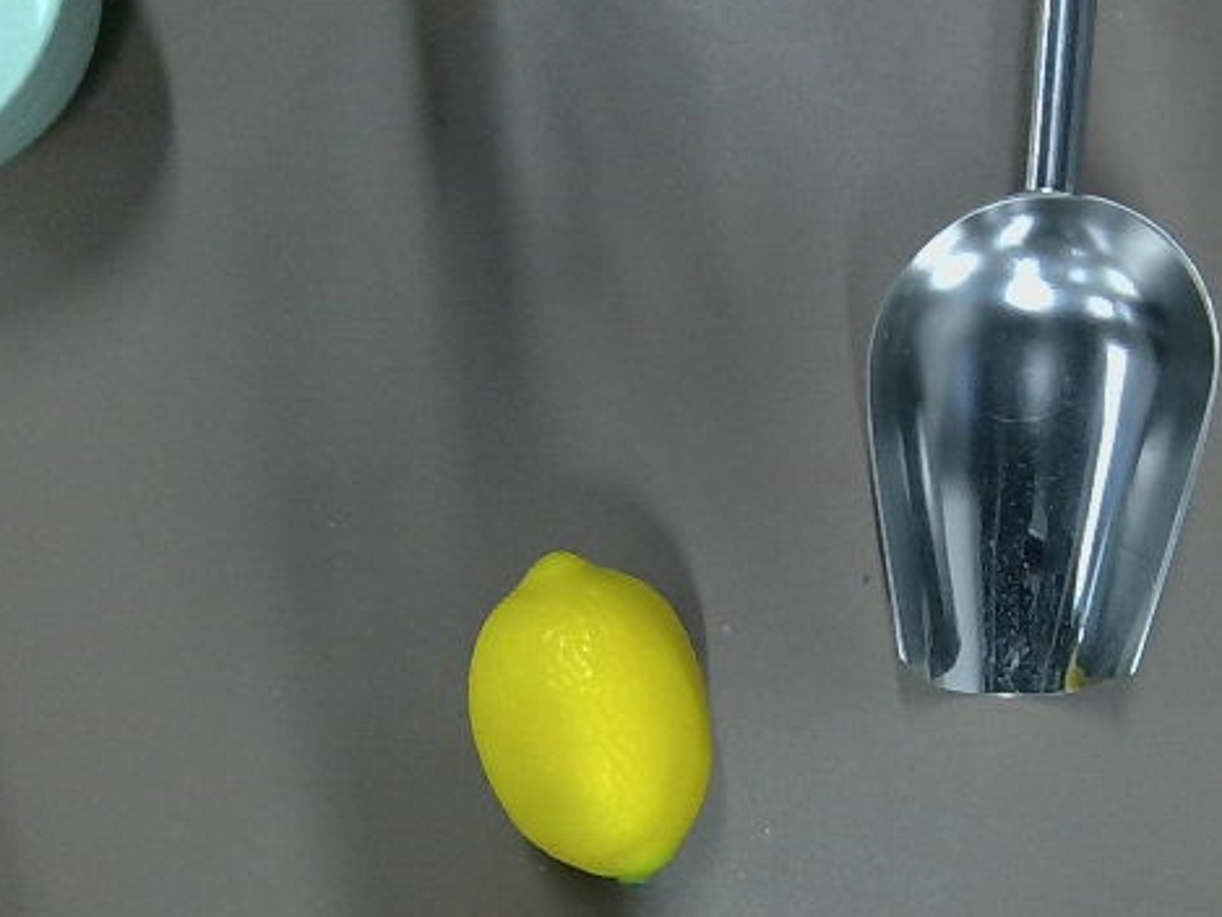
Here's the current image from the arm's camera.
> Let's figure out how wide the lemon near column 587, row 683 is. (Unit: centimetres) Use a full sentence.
To fit around the lemon near column 587, row 683, the fingers should spread 7.0 centimetres.
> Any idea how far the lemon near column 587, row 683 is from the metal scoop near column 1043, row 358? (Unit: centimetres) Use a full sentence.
Taking depth into account, the lemon near column 587, row 683 and the metal scoop near column 1043, row 358 are 15.1 centimetres apart.
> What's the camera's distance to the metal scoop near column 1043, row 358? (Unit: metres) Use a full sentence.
The metal scoop near column 1043, row 358 lies at roughly 0.331 metres from the camera.
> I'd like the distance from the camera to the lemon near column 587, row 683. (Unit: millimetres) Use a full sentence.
Looking through the camera, the lemon near column 587, row 683 is about 312 millimetres away.
